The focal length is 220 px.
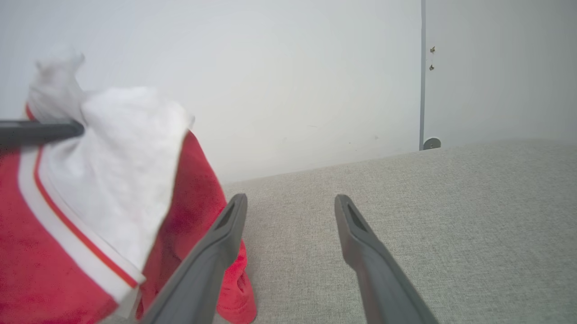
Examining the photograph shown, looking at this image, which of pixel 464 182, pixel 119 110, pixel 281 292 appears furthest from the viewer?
pixel 464 182

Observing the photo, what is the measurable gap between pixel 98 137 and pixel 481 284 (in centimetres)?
29.8

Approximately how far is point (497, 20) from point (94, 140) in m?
0.72

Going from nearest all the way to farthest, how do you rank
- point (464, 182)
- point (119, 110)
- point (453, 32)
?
point (119, 110)
point (464, 182)
point (453, 32)

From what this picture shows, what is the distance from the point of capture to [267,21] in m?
0.46

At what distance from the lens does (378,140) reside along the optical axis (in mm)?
566

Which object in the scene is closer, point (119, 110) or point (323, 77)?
point (119, 110)

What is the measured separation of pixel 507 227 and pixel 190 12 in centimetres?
60.9

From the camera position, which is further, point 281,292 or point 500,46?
point 500,46

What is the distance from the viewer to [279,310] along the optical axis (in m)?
0.19

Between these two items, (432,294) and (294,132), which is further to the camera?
(294,132)

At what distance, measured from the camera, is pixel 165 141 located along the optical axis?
150 mm

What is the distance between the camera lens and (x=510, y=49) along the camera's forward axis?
0.48 m

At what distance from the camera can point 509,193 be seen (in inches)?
9.27

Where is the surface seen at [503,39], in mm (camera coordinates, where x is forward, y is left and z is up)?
(469, -478, 272)

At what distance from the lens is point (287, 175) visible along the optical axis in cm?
41.0

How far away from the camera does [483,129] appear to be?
56.6 centimetres

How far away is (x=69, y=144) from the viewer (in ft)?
0.47

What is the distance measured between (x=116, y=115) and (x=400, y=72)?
532mm

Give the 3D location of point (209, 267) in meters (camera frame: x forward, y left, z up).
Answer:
(0.073, 0.026, -0.035)

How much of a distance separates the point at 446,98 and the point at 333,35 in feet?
1.05

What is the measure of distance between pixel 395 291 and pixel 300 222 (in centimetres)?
21.7

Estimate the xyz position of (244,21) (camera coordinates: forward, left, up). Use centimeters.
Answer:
(46.1, 9.1, 29.4)
